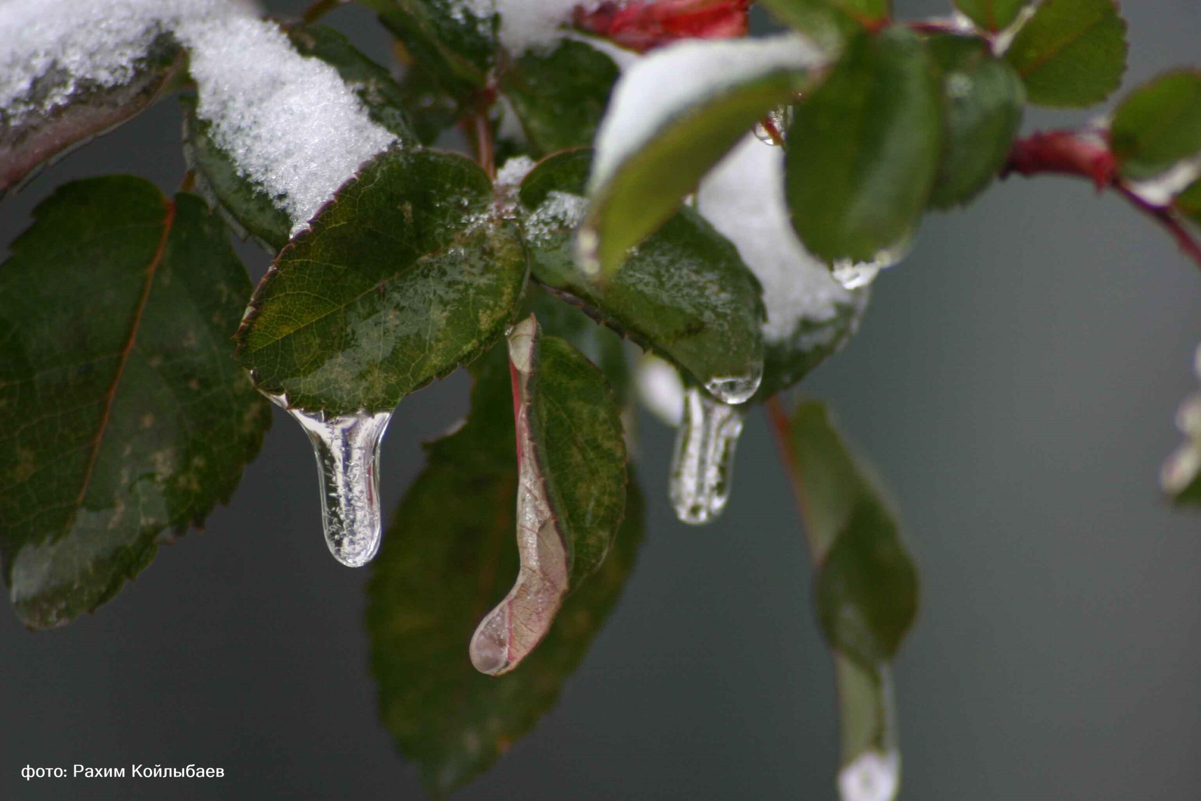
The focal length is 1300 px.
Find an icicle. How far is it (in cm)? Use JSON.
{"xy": [346, 478], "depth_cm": 14.2}
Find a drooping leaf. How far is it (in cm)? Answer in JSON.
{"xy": [554, 489], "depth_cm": 12.6}
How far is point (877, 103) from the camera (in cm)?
10.8
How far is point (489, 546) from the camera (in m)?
0.205
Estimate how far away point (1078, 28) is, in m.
0.134
